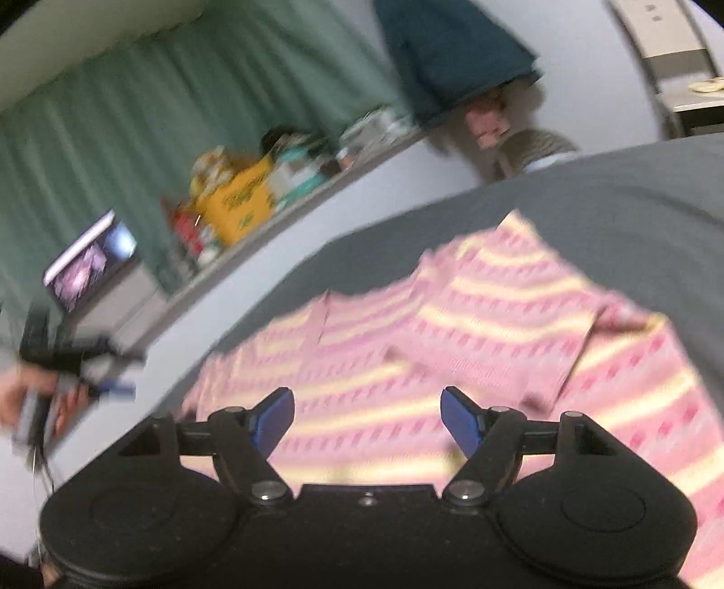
What is the distance between the camera and the point at (429, 302)? Roughly is fine.
325 mm

which of the point at (550, 94) and the point at (621, 208) does the camera see from farther away
the point at (550, 94)

Estimate how far the point at (621, 208) lies from the point at (550, 94) in the physical scene. Roughly is fine.
1411 mm

Is the point at (421, 235) farther from the camera than the point at (270, 532), or is it the other way around?
the point at (421, 235)

Tell me if the point at (584, 381) is beyond 300 mm from the camera. True or false?
false

